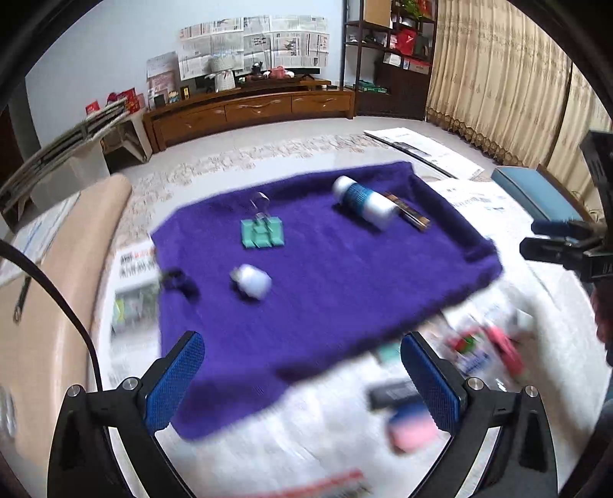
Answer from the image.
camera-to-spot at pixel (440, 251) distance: 9.7 inches
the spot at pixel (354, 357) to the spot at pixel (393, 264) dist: 4.3 inches
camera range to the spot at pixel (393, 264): 9.1 inches
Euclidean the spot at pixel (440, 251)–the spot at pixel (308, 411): 8.8 inches
